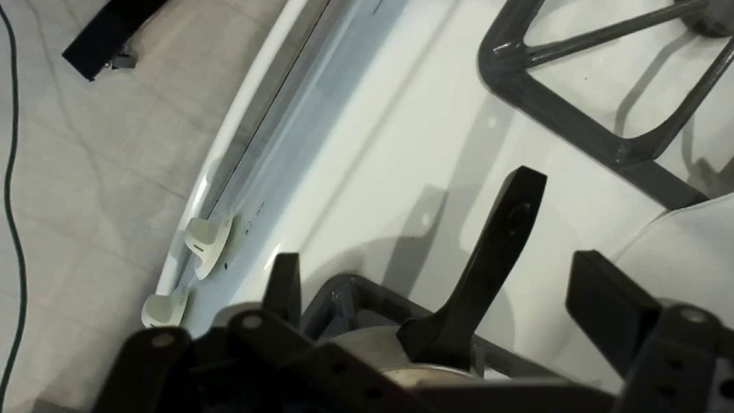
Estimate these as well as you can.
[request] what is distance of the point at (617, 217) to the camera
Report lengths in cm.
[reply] 34.7 centimetres
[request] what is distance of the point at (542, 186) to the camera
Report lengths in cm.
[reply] 22.7 centimetres
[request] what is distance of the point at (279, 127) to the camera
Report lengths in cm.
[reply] 40.5 centimetres
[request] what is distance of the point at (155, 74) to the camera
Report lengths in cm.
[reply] 114.8 centimetres
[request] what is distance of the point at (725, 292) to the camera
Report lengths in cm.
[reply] 36.7 centimetres
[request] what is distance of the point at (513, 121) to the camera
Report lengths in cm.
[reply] 31.5 centimetres
